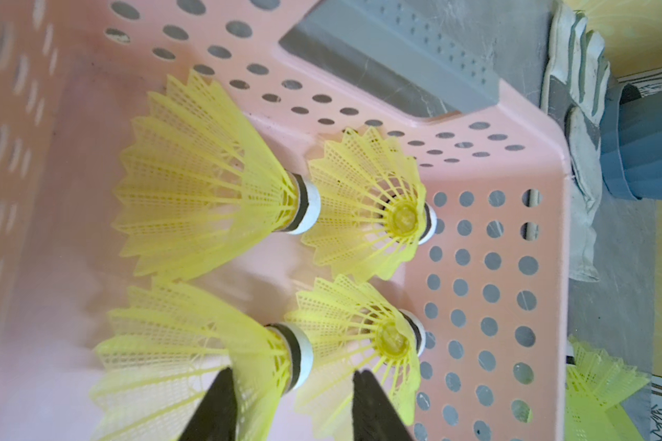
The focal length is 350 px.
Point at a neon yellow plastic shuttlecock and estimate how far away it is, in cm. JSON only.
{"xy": [376, 221], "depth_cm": 17.2}
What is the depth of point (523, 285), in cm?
16.3
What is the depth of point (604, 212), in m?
0.414
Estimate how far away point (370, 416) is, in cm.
7.4
